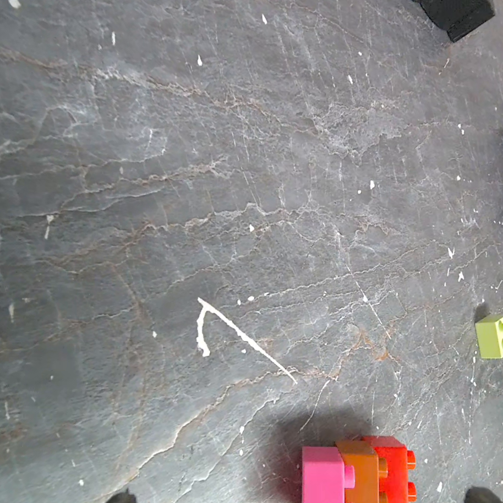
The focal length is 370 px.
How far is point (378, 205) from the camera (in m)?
0.266
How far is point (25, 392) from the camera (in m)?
0.125
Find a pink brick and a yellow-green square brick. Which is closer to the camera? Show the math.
Pink brick: pixel (326, 474), depth ≈ 17.0 cm
Yellow-green square brick: pixel (495, 336), depth ≈ 33.5 cm
Comparison: 17.0 < 33.5
Closer to the camera: pink brick
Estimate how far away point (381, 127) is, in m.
0.276
